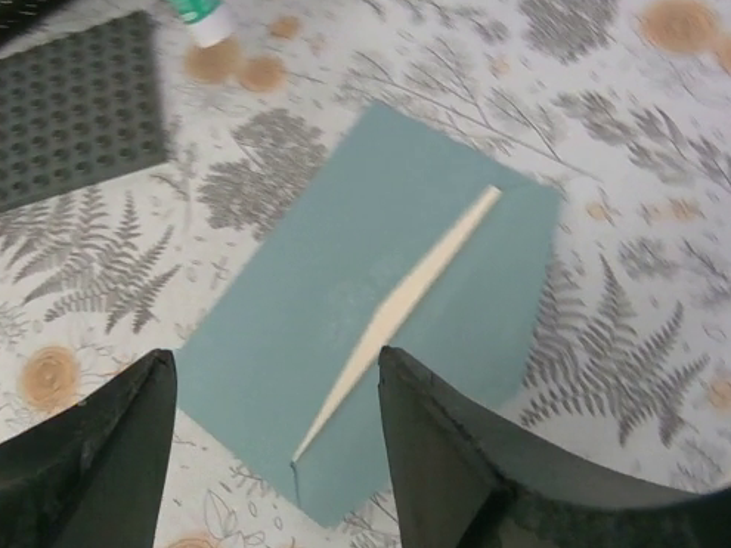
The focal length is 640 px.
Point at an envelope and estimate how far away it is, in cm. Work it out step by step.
Position in the image: (400, 179)
Edge pixels: (274, 230), (498, 404)
Apparent span = √((498 − 274)² + (404 − 230)²) = 284 px
Real span ≈ 15.9 cm
Distance from the camera = focal length × real span / apparent span = 640 × 15.9 / 284 = 35.8 cm
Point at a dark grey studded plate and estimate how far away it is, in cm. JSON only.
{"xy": [76, 87], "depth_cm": 44.9}
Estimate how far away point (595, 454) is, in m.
0.305
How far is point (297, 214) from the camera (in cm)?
38.6
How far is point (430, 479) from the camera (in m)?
0.101
